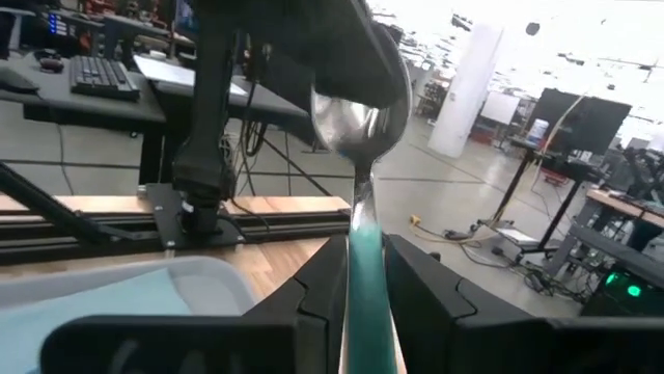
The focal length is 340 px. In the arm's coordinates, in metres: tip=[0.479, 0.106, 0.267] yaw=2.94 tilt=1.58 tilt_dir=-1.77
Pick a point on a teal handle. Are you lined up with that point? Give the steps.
Teal handle: pixel (369, 353)
Going straight down, the gripper lands at: (365, 246)
Error right in the picture ~ 0.004 m
Error up in the picture ~ -0.029 m
Picture right, in the arm's axes = (cos(yaw), sin(yaw)) = (cos(2.94), sin(2.94)) = (-0.980, 0.200)
Picture up, in the arm's axes = (-sin(yaw), cos(yaw)) = (-0.200, -0.980)
Move = error right * picture right + error up * picture up = 0.004 * (-0.980, 0.200) + (-0.029) * (-0.200, -0.980) = (0.002, 0.029) m
Goal = tip + move = (0.479, 0.106) + (0.002, 0.029) = (0.481, 0.135) m
Distance to move = sqrt(0.002**2 + 0.029**2) = 0.029 m
Lined up (within 0.02 m)? 0.029 >= 0.02, so no
